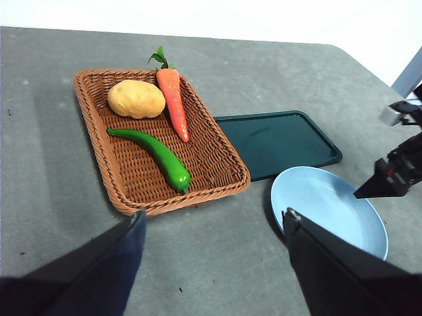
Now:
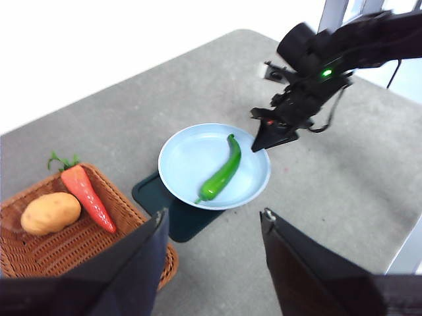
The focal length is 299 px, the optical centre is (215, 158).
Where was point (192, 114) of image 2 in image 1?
[276, 88]
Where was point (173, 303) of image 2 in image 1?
[224, 225]
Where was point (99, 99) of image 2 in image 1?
[194, 42]
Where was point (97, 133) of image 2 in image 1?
[186, 66]
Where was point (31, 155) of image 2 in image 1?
[123, 57]
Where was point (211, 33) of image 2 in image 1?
[308, 36]
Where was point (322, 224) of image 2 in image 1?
[384, 225]
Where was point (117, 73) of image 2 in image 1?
[217, 29]
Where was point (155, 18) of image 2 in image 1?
out of view
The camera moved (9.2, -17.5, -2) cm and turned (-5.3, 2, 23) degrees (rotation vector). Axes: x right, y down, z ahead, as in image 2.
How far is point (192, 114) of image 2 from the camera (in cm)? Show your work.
In image 1: (276, 88)
Lens distortion: small
Without the rotation = (276, 88) rotated by (5.3, -2, -23) degrees = (229, 42)
Parallax in y = 42 - 114 = -72 px
Pixels from centre = 42 - 158 = -116 px
Depth = (focal length × move down - pixels from centre × move ahead) / parallax = (299 × (-17.5) - (-116) × (-2)) / (-72) = (-5232.5 - 232) / (-72) = -5464.5 / (-72) = 75.9 cm
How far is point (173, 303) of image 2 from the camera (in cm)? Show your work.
In image 1: (224, 225)
Lens distortion: small
Without the rotation = (224, 225) rotated by (5.3, -2, -23) degrees = (233, 190)
Parallax in y = 190 - 303 = -113 px
Pixels from centre = 190 - 158 = 32 px
Depth = (focal length × move down - pixels from centre × move ahead) / parallax = (299 × (-17.5) - 32 × (-2)) / (-113) = (-5232.5 - (-64)) / (-113) = -5168.5 / (-113) = 45.7 cm
